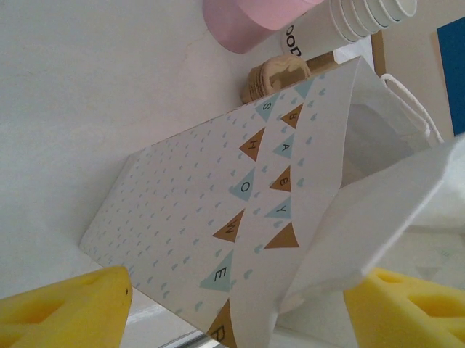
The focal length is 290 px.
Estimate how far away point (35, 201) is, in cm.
26.1
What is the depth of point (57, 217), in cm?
26.9
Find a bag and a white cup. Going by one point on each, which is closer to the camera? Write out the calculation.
Bag: at (225, 217), depth: about 11.9 cm
White cup: at (352, 18), depth: about 40.1 cm
Depths: 11.9 < 40.1
Closer to the camera: bag
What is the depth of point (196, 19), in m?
0.400
